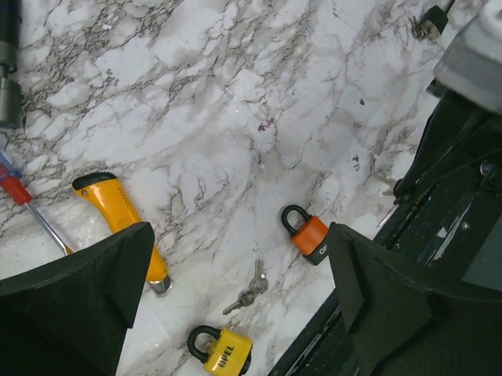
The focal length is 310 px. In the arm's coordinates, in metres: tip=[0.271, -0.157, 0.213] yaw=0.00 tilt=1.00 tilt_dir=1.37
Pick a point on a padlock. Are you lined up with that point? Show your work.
Padlock: pixel (227, 358)
Spot straight below the gripper: (194, 226)
Gap right in the picture ≈ 0.033 m
Gap up in the picture ≈ -0.136 m
Picture right, in the arm's axes = (cos(yaw), sin(yaw)) = (cos(0.00), sin(0.00)) = (1.000, 0.000)
Picture up, in the arm's axes = (-sin(yaw), cos(yaw)) = (0.000, 1.000)
Move = gap right * picture right + gap up * picture up = 0.033 * (1.000, 0.000) + (-0.136) * (0.000, 1.000) = (0.033, -0.136) m
New position = tip + move = (0.271, -0.157) + (0.033, -0.136) = (0.304, -0.293) m
Distance to move = sqrt(0.033^2 + (-0.136)^2) = 0.140 m
Lined up (within 0.02 m)? 0.140 >= 0.02, so no
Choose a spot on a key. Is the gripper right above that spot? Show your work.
Key: pixel (259, 285)
Spot straight below the gripper: (194, 226)
Gap right in the picture ≈ 0.075 m
Gap up in the picture ≈ -0.069 m
Picture right, in the arm's axes = (cos(yaw), sin(yaw)) = (cos(0.00), sin(0.00)) = (1.000, 0.000)
Picture up, in the arm's axes = (-sin(yaw), cos(yaw)) = (0.000, 1.000)
Move = gap right * picture right + gap up * picture up = 0.075 * (1.000, 0.000) + (-0.069) * (0.000, 1.000) = (0.075, -0.069) m
New position = tip + move = (0.271, -0.157) + (0.075, -0.069) = (0.346, -0.226) m
Distance to move = sqrt(0.075^2 + (-0.069)^2) = 0.102 m
Lined up (within 0.02 m)? 0.102 >= 0.02, so no
